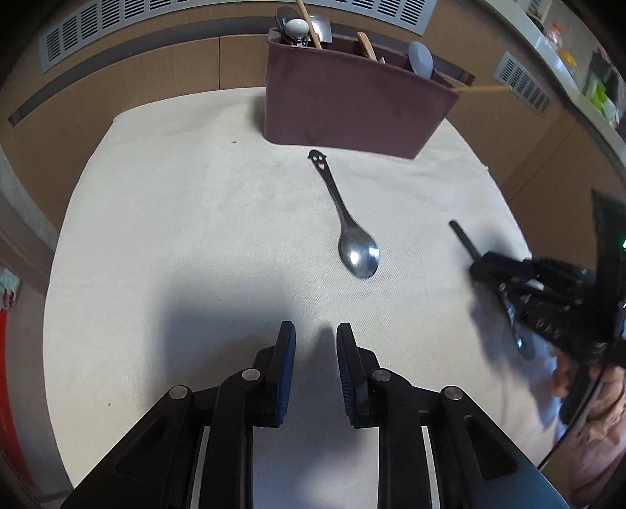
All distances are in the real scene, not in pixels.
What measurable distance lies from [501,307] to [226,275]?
25.0cm

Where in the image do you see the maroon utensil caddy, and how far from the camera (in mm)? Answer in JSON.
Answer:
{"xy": [352, 98], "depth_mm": 172}

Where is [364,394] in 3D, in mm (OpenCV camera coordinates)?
(16, 42, 69)

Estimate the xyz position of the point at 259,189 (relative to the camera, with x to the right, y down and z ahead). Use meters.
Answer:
(-0.044, -0.062, 0.188)

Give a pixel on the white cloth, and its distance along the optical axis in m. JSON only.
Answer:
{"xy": [195, 219], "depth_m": 0.165}

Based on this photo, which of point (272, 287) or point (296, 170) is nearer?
point (272, 287)

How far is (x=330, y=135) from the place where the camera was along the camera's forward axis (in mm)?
214

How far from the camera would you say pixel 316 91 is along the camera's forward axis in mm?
164

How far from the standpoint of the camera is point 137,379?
0.11 m

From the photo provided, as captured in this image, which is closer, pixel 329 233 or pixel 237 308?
pixel 237 308

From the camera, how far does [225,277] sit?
15.1 cm

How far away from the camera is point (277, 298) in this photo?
0.498ft

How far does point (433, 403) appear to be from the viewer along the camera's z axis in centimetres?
6.4

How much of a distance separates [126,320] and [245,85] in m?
0.33

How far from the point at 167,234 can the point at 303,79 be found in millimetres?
161

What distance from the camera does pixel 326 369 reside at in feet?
0.45

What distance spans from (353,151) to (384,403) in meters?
0.24

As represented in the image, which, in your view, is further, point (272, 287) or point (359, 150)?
point (359, 150)

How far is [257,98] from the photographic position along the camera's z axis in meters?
0.26

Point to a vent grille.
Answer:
(134, 8)
